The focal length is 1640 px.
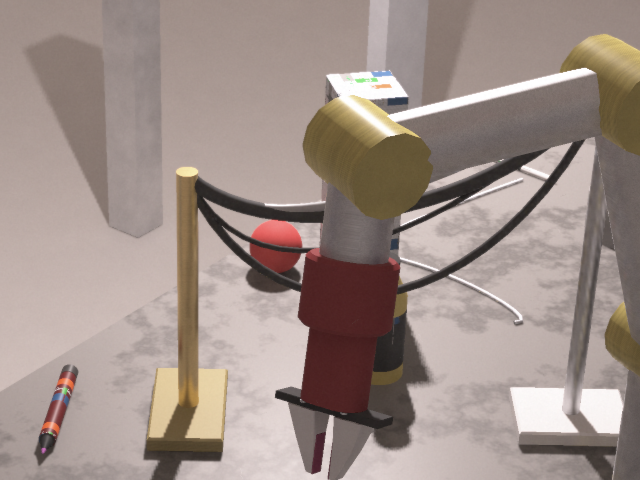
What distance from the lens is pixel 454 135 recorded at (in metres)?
1.099

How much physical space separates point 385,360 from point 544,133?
0.496 metres

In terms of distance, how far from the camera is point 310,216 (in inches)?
55.55

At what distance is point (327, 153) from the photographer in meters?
1.103

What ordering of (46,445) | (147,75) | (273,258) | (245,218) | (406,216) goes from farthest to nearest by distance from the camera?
(245,218), (147,75), (406,216), (273,258), (46,445)

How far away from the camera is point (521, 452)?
148.5 centimetres

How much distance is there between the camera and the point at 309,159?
1.128 metres

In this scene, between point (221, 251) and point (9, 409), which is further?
point (221, 251)

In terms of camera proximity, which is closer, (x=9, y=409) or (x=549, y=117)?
(x=549, y=117)

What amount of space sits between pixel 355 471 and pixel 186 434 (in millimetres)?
155

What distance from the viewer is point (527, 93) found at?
1.109 m

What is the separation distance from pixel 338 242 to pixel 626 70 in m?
0.226

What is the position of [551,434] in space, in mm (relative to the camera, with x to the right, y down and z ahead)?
(210, 177, 1488)

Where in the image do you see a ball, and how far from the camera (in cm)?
[279,237], 171.9 cm

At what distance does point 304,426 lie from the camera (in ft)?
3.774

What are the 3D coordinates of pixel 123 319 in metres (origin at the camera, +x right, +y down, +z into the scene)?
(-0.199, 0.081, 1.660)

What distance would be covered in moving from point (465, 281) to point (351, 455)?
24.83 inches

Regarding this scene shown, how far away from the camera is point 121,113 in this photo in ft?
11.573
